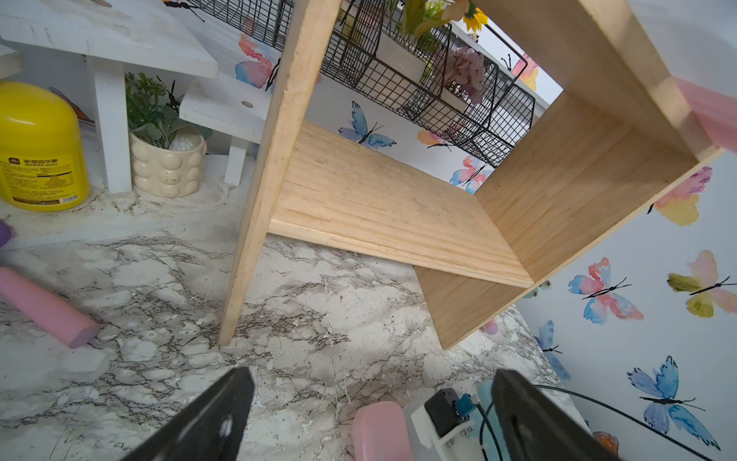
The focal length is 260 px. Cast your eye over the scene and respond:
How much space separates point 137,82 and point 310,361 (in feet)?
1.393

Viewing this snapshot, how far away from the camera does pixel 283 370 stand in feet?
1.117

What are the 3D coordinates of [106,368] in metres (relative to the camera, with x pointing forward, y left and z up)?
(0.261, 0.269, -0.127)

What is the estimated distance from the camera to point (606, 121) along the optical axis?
1.091ft

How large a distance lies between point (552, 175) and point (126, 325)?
581 millimetres

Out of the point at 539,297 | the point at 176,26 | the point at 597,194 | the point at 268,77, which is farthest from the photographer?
the point at 539,297

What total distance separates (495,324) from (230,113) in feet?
2.257

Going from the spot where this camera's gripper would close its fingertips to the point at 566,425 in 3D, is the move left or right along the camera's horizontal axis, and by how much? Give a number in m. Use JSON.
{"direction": "right", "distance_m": 0.049}

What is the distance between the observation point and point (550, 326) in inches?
28.10

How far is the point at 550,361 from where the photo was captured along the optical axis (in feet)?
2.305

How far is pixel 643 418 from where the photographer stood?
54.8 centimetres

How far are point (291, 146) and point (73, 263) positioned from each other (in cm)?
34.4

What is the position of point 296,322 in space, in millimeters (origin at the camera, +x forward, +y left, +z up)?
(392, 115, -124)

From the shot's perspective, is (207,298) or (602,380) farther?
(602,380)

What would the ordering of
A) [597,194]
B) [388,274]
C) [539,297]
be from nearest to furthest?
[597,194]
[388,274]
[539,297]

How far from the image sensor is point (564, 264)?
357 millimetres

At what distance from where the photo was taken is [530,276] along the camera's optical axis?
38.2 cm

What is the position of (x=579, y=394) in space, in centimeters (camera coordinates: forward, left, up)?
(63.5, -51.1, -36.8)

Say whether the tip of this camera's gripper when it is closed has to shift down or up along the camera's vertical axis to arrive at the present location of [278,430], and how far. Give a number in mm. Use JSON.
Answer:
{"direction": "down", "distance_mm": 160}

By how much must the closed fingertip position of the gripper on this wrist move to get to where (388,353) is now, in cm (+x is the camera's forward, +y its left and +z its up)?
(34.2, -2.8, -13.7)

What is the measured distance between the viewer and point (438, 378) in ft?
1.485

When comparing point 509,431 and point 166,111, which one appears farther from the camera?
point 166,111

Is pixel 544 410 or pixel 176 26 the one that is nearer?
pixel 544 410

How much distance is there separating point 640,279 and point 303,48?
81.1 centimetres

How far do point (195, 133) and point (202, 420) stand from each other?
17.66 inches

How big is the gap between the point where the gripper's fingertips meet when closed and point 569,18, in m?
0.240

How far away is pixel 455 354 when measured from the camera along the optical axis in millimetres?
511
